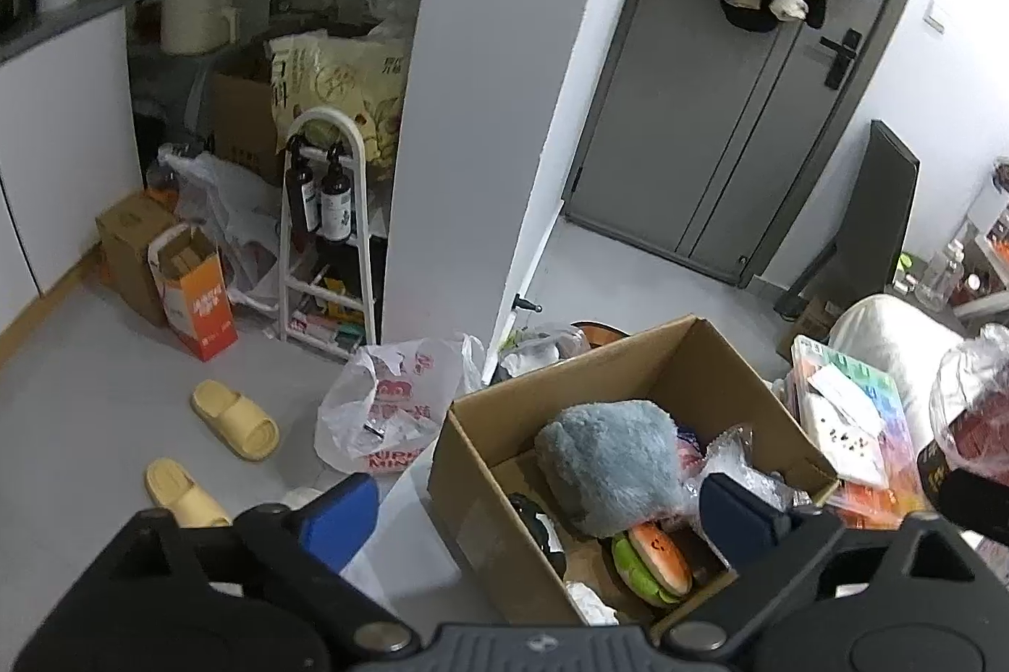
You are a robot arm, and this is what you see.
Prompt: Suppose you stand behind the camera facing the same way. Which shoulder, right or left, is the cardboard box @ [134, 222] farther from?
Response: Right.

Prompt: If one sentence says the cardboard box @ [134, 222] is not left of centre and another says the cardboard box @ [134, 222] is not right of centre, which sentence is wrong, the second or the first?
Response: The first.

